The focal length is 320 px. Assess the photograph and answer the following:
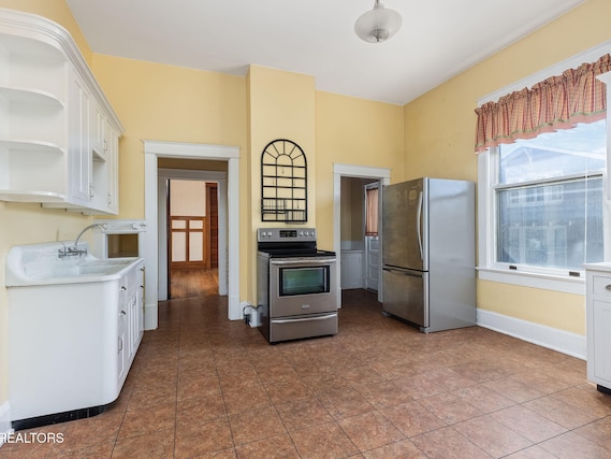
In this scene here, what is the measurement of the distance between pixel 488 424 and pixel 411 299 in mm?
1855

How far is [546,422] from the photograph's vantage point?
6.11ft

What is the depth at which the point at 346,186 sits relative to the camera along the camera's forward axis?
20.7 ft

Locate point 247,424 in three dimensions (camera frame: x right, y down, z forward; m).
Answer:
(-0.35, 1.16, 1.90)

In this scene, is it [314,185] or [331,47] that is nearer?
[331,47]

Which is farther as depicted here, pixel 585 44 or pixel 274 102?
pixel 274 102

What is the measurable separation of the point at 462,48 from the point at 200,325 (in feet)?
14.3

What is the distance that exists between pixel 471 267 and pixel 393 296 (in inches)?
39.0

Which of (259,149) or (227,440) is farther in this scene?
(259,149)

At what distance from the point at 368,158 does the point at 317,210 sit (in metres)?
1.19

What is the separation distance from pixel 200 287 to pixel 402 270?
4058 mm

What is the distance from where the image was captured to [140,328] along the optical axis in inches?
121

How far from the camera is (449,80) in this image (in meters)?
4.14

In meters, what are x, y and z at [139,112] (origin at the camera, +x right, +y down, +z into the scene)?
(-1.95, -1.37, 3.74)

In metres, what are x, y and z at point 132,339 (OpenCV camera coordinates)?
(-1.41, 0.90, 2.61)

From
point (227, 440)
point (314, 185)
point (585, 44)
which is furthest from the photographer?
point (314, 185)

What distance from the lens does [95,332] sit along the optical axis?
2.00 meters

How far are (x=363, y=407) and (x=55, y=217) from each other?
2.68 meters

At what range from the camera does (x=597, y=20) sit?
263 cm

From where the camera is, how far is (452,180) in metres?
3.79

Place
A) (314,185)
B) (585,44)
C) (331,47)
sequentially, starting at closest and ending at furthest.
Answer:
(585,44) < (331,47) < (314,185)

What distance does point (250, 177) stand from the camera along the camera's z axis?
151 inches

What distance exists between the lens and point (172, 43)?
3402mm
